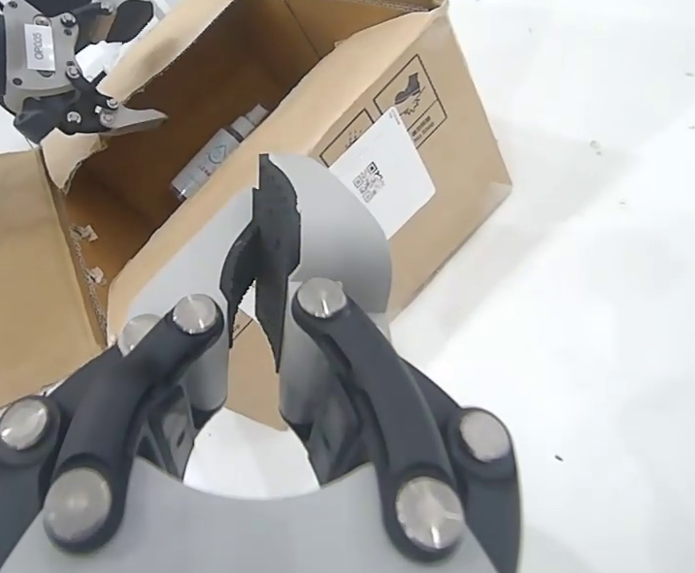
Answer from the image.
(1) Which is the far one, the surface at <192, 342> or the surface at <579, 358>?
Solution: surface at <579, 358>
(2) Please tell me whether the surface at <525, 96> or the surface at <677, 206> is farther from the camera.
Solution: surface at <525, 96>
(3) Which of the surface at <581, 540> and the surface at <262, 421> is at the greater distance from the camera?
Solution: surface at <262, 421>
